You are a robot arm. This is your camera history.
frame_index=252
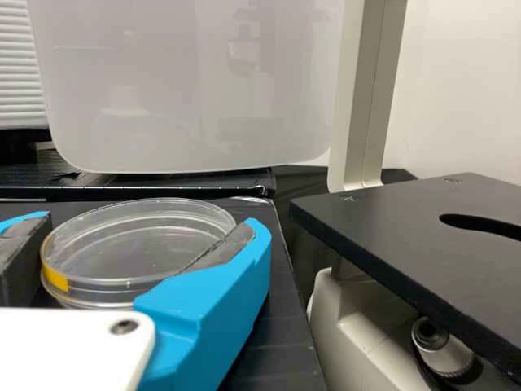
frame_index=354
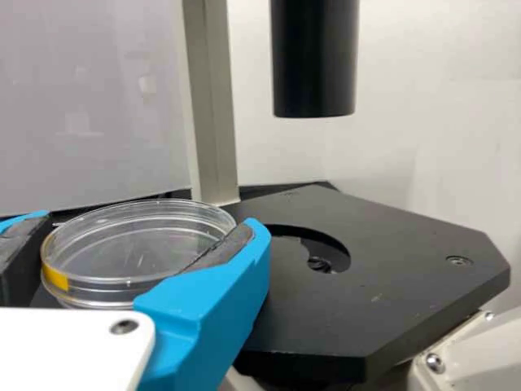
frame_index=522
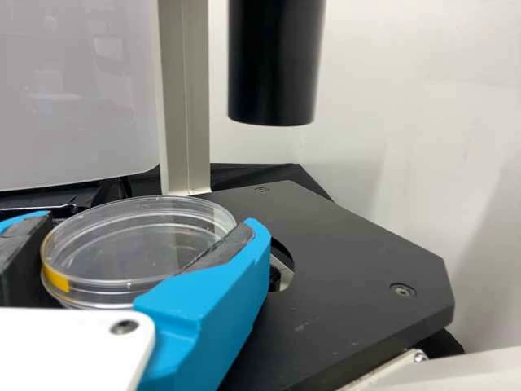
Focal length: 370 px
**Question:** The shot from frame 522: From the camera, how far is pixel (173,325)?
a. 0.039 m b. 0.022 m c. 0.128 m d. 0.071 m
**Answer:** d

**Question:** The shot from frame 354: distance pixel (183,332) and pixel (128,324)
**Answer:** 0.010 m

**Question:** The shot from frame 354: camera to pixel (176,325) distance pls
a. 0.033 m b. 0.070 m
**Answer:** b

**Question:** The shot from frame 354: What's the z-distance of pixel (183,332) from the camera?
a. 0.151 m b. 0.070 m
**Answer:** b

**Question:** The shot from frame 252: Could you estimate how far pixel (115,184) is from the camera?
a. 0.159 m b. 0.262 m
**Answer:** b

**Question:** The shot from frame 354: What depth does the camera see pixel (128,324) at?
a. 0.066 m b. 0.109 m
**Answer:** a

